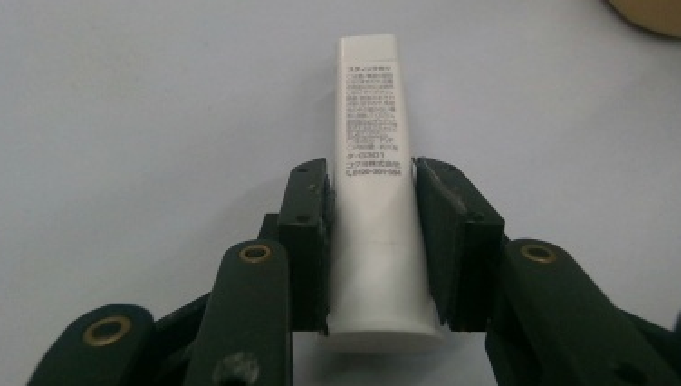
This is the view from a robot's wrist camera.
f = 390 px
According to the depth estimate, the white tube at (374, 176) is 8.6 centimetres from the camera.
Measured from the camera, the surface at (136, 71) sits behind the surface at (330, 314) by 6.4 centimetres.
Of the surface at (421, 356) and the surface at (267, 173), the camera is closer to the surface at (421, 356).
